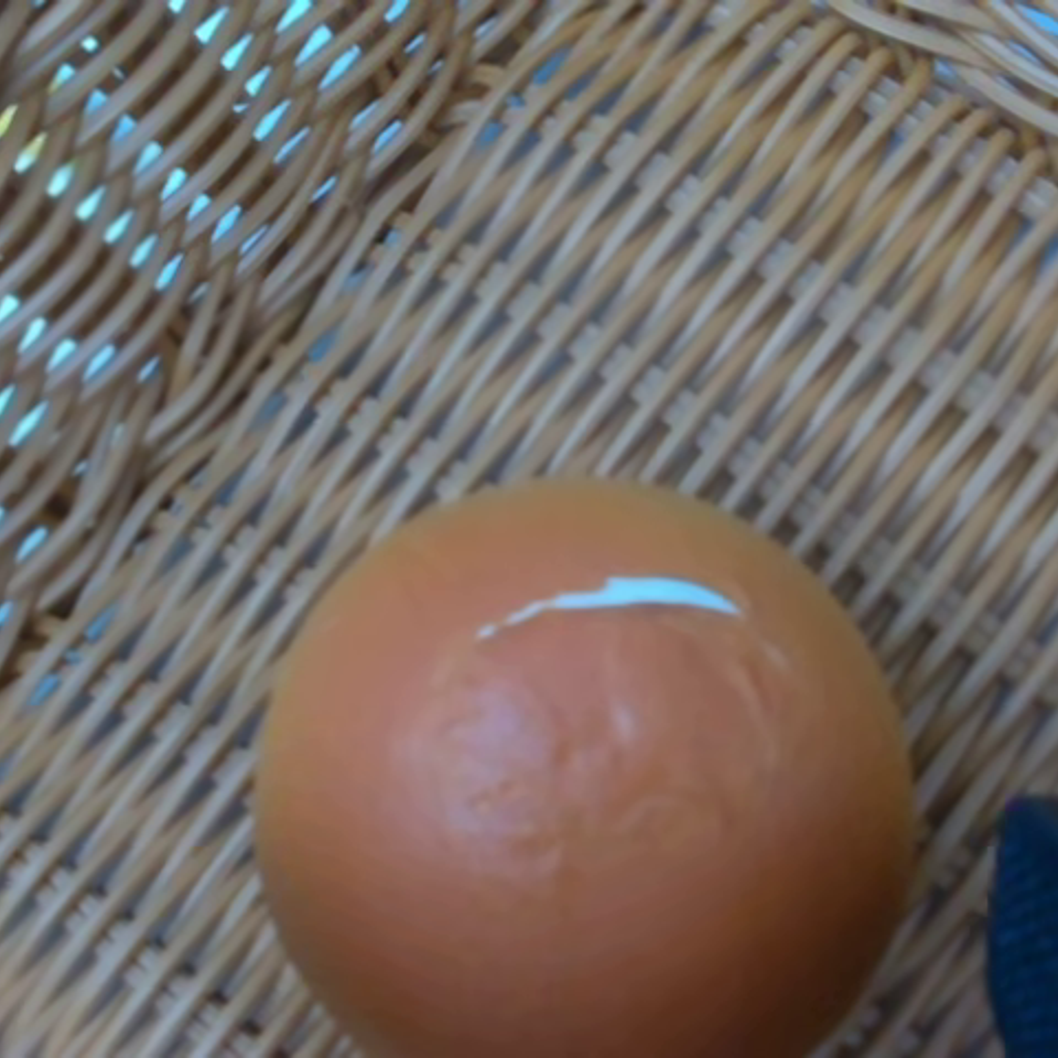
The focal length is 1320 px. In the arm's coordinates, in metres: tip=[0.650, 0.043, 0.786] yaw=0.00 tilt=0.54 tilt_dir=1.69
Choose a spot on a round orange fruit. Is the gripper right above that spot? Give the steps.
Round orange fruit: pixel (585, 772)
Spot straight below the gripper: (490, 878)
Offset right in the image ≈ 0.008 m
Offset up in the image ≈ 0.010 m
Image right, in the arm's axes = (cos(yaw), sin(yaw)) = (cos(0.00), sin(0.00)) = (1.000, 0.000)
Image up, in the arm's axes = (-sin(yaw), cos(yaw)) = (0.000, 1.000)
Move = offset right × image right + offset up × image up = 0.008 × (1.000, 0.000) + 0.010 × (0.000, 1.000) = (0.008, 0.010) m
New position = tip + move = (0.650, 0.043) + (0.008, 0.010) = (0.658, 0.053) m
Distance to move = √(0.008² + 0.010²) = 0.013 m
Lined up (within 0.02 m)? 0.013 < 0.02, so yes
